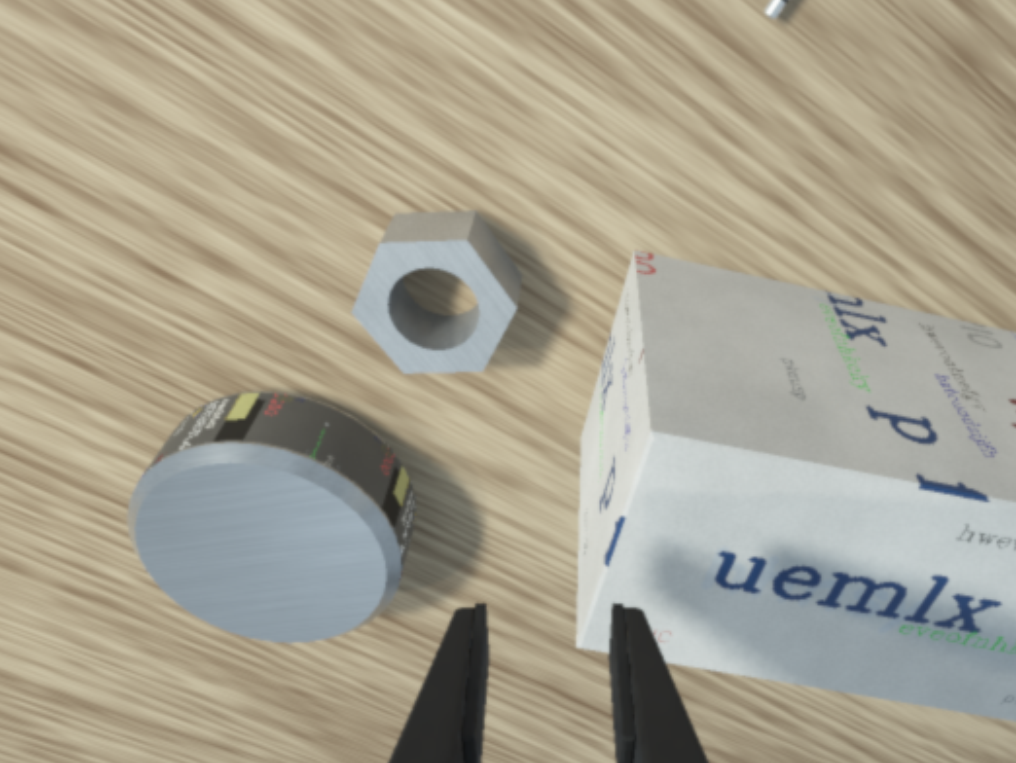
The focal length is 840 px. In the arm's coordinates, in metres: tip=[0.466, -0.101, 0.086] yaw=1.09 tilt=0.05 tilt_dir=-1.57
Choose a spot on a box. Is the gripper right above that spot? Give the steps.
Box: pixel (857, 497)
Spot straight below the gripper: (568, 289)
Offset right in the image ≈ 0.060 m
Offset up in the image ≈ -0.001 m
Image right, in the arm's axes = (cos(yaw), sin(yaw)) = (cos(1.09), sin(1.09)) = (0.462, 0.887)
Image up, in the arm's axes = (-sin(yaw), cos(yaw)) = (-0.887, 0.462)
Move = offset right × image right + offset up × image up = 0.060 × (0.462, 0.887) + (-0.001) × (-0.887, 0.462) = (0.029, 0.053) m
New position = tip + move = (0.466, -0.101) + (0.029, 0.053) = (0.495, -0.048) m
Distance to move = √(0.029² + 0.053²) = 0.060 m
Lined up (within 0.02 m)? 0.060 ≥ 0.02, so no
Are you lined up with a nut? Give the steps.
Nut: pixel (423, 327)
Spot straight below the gripper: (568, 289)
Offset right in the image ≈ -0.041 m
Offset up in the image ≈ -0.008 m
Image right, in the arm's axes = (cos(yaw), sin(yaw)) = (cos(1.09), sin(1.09)) = (0.462, 0.887)
Image up, in the arm's axes = (-sin(yaw), cos(yaw)) = (-0.887, 0.462)
Move = offset right × image right + offset up × image up = -0.041 × (0.462, 0.887) + (-0.008) × (-0.887, 0.462) = (-0.012, -0.040) m
New position = tip + move = (0.466, -0.101) + (-0.012, -0.040) = (0.454, -0.141) m
Distance to move = √((-0.012)² + (-0.040)²) = 0.042 m
Lined up (within 0.02 m)? 0.042 ≥ 0.02, so no
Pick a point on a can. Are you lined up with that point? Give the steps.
Can: pixel (275, 518)
Spot straight below the gripper: (568, 289)
Offset right in the image ≈ -0.085 m
Offset up in the image ≈ -0.059 m
Image right, in the arm's axes = (cos(yaw), sin(yaw)) = (cos(1.09), sin(1.09)) = (0.462, 0.887)
Image up, in the arm's axes = (-sin(yaw), cos(yaw)) = (-0.887, 0.462)
Move = offset right × image right + offset up × image up = -0.085 × (0.462, 0.887) + (-0.059) × (-0.887, 0.462) = (0.013, -0.103) m
New position = tip + move = (0.466, -0.101) + (0.013, -0.103) = (0.479, -0.204) m
Distance to move = √(0.013² + (-0.103)²) = 0.104 m
Lined up (within 0.02 m)? 0.104 ≥ 0.02, so no
